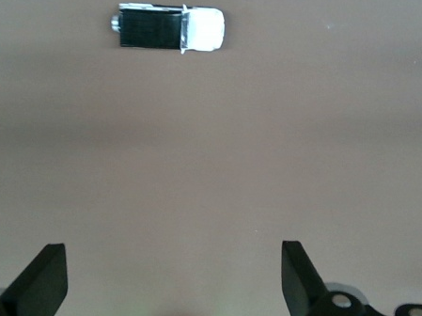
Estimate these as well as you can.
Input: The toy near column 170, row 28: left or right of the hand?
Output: That's left.
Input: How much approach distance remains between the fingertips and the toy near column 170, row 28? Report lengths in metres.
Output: Something like 0.265 metres.
